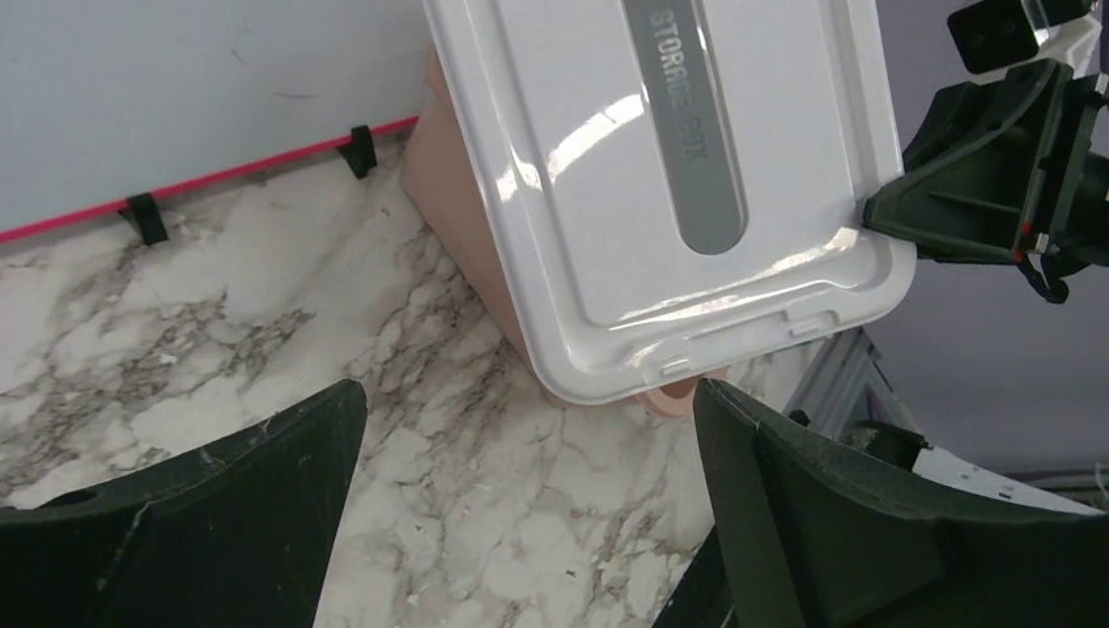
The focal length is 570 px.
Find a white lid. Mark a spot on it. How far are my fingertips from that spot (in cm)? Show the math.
Where the fingertips would meet: pixel (532, 392), depth ≈ 14.9 cm
White lid: pixel (625, 182), depth ≈ 27.6 cm
Ahead = object depth - fingertip depth = 27.6 - 14.9 = 12.7 cm
Right of the fingertips ≈ 3.9 cm
Down from the fingertips ≈ -8.6 cm
Total distance = √(ahead² + right² + down²) = √(12.7² + 3.9² + (-8.6)²) = 15.8 cm
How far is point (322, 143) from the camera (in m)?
0.405
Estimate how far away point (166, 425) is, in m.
0.335
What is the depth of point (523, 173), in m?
0.267
